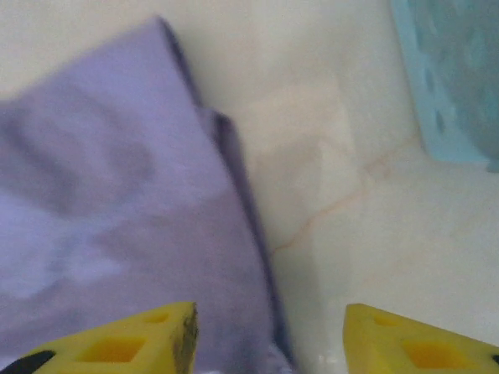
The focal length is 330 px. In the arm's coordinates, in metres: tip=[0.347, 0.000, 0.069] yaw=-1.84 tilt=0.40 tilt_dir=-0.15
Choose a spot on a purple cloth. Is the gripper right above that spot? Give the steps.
Purple cloth: pixel (129, 217)
Where the gripper would land: (276, 267)
Gap right in the picture ≈ -0.068 m
Gap up in the picture ≈ 0.022 m
Picture right, in the arm's axes = (cos(yaw), sin(yaw)) = (cos(-1.84), sin(-1.84)) = (-0.266, -0.964)
Picture up, in the arm's axes = (-sin(yaw), cos(yaw)) = (0.964, -0.266)
Move = gap right × picture right + gap up × picture up = -0.068 × (-0.266, -0.964) + 0.022 × (0.964, -0.266) = (0.039, 0.060) m
New position = tip + move = (0.347, 0.000) + (0.039, 0.060) = (0.386, 0.060) m
Length of the move = √(0.039² + 0.060²) = 0.072 m
Lined up (within 0.02 m)? 0.072 ≥ 0.02, so no
